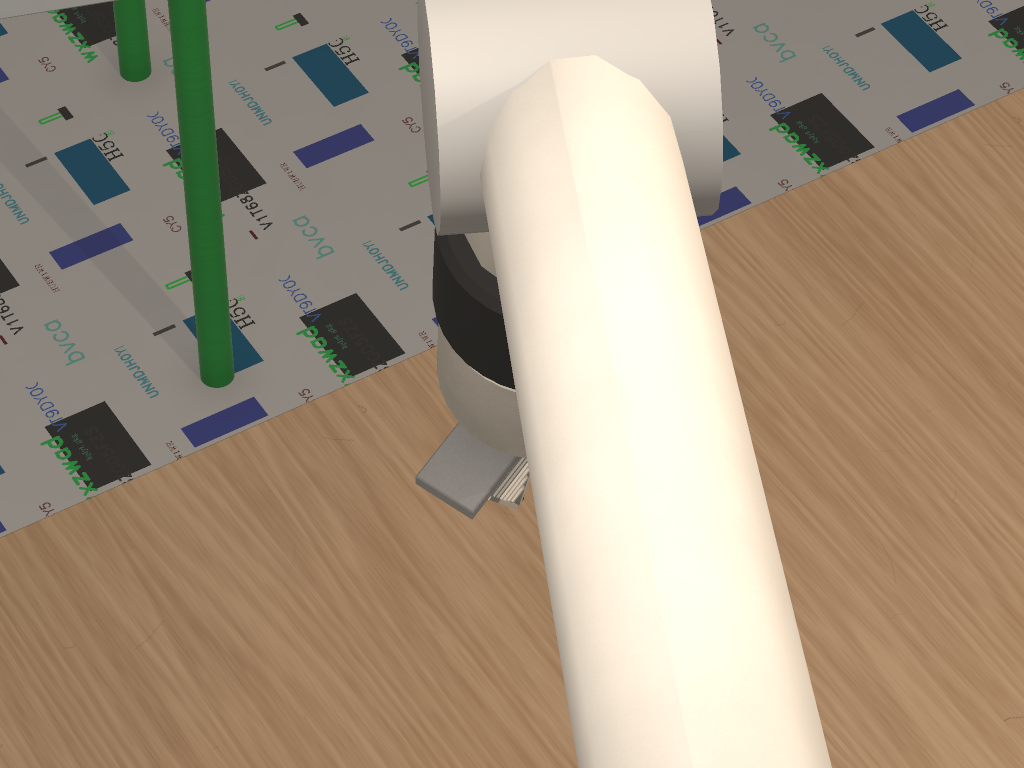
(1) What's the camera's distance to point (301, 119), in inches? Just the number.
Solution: 131.5
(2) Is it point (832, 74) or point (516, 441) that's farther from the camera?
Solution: point (832, 74)
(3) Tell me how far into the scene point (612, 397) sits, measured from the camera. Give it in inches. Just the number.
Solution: 37.9
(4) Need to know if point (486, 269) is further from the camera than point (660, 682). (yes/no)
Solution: yes
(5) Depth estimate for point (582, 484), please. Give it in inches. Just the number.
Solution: 37.1
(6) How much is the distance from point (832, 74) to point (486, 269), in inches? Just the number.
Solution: 87.9
